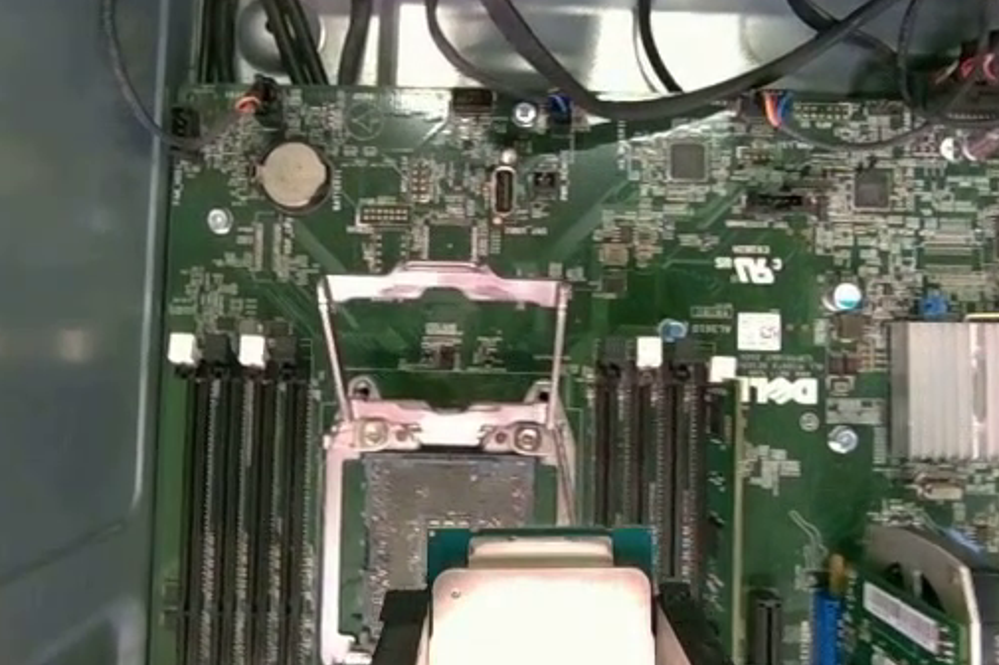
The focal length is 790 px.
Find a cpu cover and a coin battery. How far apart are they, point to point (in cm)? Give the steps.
Cpu cover: pixel (442, 284), depth ≈ 24.2 cm
Coin battery: pixel (291, 173), depth ≈ 24.0 cm
Offset in the image plane ≈ 5.7 cm
Depth offset = 24.2 - 24.0 = 0.2 cm
Straight-line distance = √(offset in the image plane² + depth offset²) = √(5.7² + 0.2²) = 5.7 cm
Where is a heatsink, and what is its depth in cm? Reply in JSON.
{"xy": [972, 392], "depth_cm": 23.0}
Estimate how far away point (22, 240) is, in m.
0.17
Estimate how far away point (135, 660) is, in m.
0.23
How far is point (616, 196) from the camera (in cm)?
24.6
